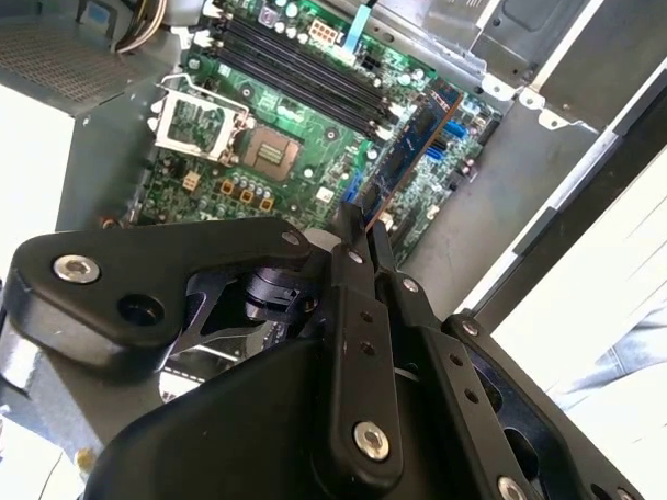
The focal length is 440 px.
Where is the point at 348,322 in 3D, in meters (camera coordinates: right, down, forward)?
(0.003, 0.014, 0.087)

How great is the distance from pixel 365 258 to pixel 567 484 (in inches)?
2.80

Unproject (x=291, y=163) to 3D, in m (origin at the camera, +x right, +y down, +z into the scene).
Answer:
(-0.036, -0.074, 0.371)

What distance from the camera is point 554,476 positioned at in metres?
0.084

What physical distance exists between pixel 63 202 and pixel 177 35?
164 millimetres

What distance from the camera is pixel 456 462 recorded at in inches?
2.74

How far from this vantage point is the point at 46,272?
2.64 inches

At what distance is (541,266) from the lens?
0.241 m

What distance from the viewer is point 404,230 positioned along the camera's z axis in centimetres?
39.8

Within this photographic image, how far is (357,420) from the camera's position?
65mm

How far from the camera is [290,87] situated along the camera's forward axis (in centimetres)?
33.5

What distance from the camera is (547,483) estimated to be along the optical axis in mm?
85

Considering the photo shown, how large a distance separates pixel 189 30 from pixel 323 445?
0.335 m

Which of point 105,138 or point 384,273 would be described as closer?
point 384,273

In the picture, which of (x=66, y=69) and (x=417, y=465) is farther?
(x=66, y=69)

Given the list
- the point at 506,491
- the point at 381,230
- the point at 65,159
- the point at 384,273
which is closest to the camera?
the point at 506,491

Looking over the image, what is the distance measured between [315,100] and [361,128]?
4.3 cm

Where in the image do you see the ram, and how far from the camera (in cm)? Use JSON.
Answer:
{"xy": [411, 148], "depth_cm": 14.5}
